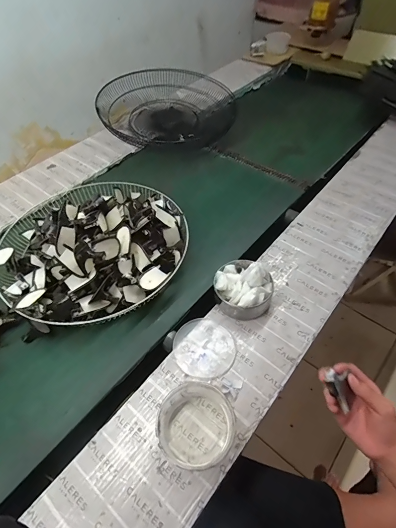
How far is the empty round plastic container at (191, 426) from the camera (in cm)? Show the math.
Edges: (196, 381), (196, 470)
True size ≈ 14.0 cm
Apparent size = 470 - 381 = 89 px
Focal length ≈ 310 px
Distance from the camera = focal length * true size / apparent size = 310 * 14.0 / 89 = 48.8 cm
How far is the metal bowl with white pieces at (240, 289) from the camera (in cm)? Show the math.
Edges: (243, 259), (243, 320)
True size ≈ 12.4 cm
Apparent size = 320 - 259 = 61 px
Distance from the camera = focal length * true size / apparent size = 310 * 12.4 / 61 = 63.0 cm
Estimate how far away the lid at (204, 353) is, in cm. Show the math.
Edges: (171, 350), (236, 350)
True size ≈ 12.4 cm
Apparent size = 236 - 171 = 65 px
Distance from the camera = focal length * true size / apparent size = 310 * 12.4 / 65 = 59.1 cm
